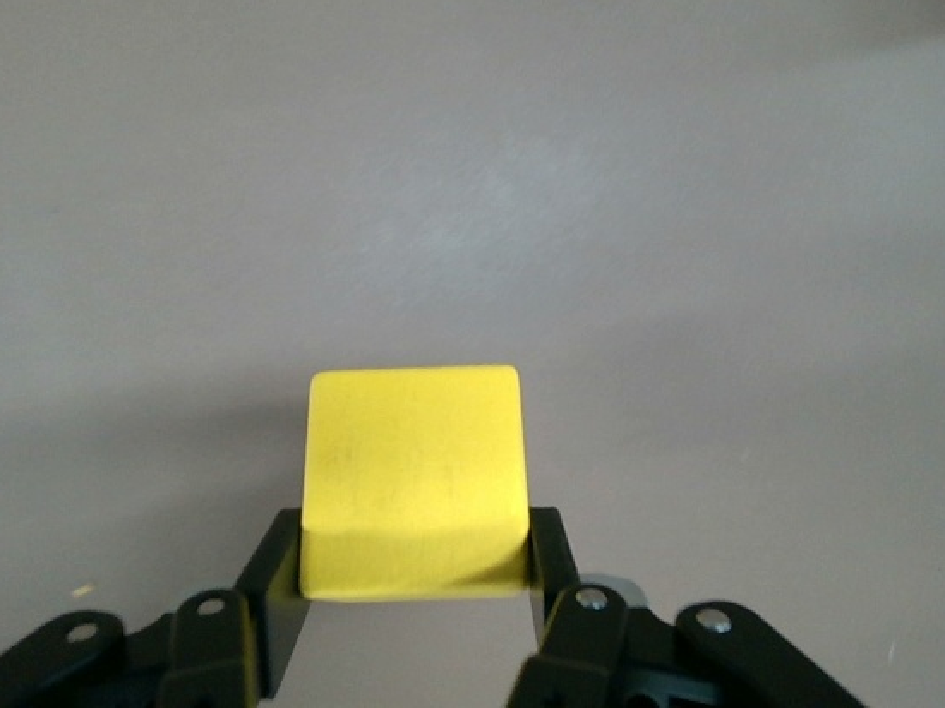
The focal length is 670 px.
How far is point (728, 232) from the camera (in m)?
0.317
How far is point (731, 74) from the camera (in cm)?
31.6
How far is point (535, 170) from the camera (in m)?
0.307
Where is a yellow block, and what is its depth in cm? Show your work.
Location: (414, 506)
Opposite edges: (408, 368), (416, 598)
Apparent span = √((416 - 408)² + (598 - 368)²) = 230 px
True span ≈ 4.8 cm
Depth = focal length × true span / apparent span = 670 × 4.8 / 230 = 14.0 cm
